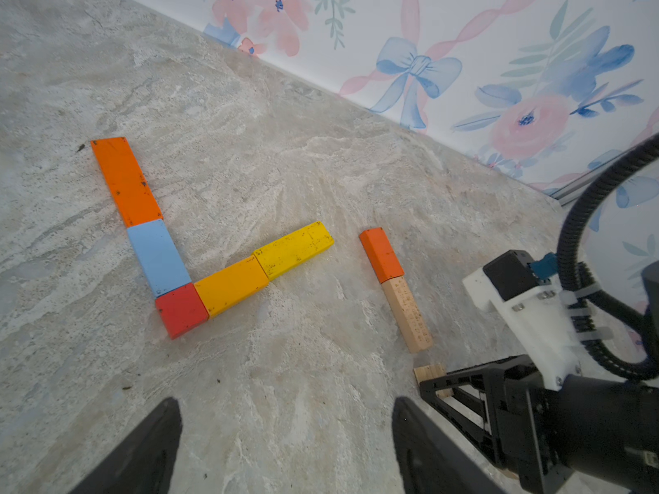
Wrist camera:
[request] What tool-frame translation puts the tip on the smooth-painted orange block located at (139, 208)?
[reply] Shift 4.9 inches left, 0.5 inches up and 6.3 inches forward.
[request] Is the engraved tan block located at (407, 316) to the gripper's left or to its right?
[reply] Should be right.
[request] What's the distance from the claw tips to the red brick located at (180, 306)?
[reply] Looks like 5.7 inches.
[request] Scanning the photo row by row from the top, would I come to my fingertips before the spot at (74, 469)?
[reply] Yes.
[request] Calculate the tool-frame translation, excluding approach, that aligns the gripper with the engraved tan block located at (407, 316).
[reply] In gripper coordinates, pointing the fingers straight at the engraved tan block located at (407, 316) calls for a shift of 5.0 inches right and 4.1 inches down.
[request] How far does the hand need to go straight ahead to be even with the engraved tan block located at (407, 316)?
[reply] Around 6.8 inches to go.
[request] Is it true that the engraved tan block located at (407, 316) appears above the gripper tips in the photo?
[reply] Yes.
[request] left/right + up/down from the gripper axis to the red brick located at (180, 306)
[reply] The in-plane displacement from the gripper axis to the red brick located at (180, 306) amounts to 3.3 inches left and 1.7 inches down.
